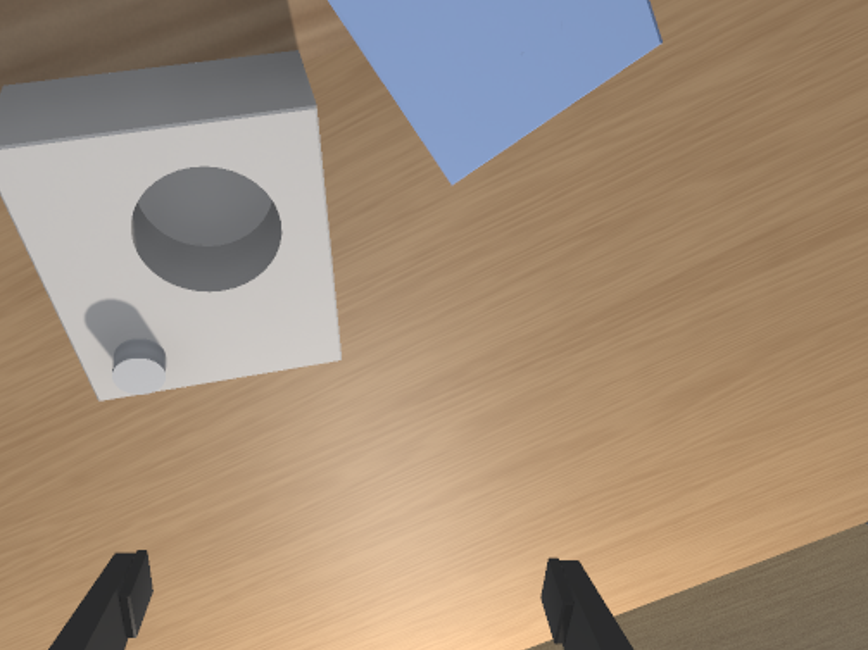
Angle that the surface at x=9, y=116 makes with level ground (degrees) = 90 deg
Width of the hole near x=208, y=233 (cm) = 3.2 centimeters
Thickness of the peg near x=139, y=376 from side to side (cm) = 1.2 centimeters
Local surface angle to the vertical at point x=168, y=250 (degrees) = 0 deg
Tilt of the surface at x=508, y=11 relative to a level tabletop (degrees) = 0 deg
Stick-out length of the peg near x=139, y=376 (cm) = 0.7 centimeters
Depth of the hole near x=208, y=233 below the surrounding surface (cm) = 1.8 centimeters
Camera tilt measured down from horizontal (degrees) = 46 deg
